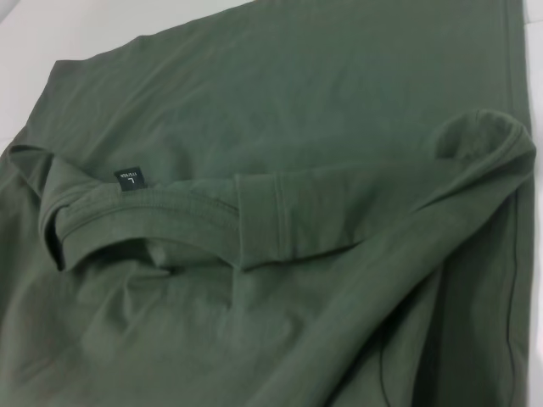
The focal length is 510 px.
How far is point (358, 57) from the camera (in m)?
0.385
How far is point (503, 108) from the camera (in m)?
0.291
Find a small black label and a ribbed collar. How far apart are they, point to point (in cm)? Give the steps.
Small black label: pixel (131, 175), depth: about 41.5 cm
Ribbed collar: pixel (128, 213), depth: about 38.9 cm
Difference in the image plane: about 3.0 cm
Depth difference = 41.5 - 38.9 = 2.6 cm
Total distance = sqrt(difference in the image plane^2 + depth difference^2) = sqrt(3.0^2 + 2.6^2) = 4.0 cm
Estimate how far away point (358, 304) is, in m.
0.252
